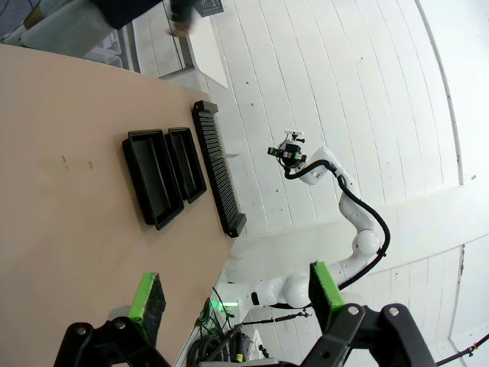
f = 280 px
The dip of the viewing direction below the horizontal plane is 12 degrees.
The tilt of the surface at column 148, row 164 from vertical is 90 degrees.
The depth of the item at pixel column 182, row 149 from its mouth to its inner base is 2.1 cm.
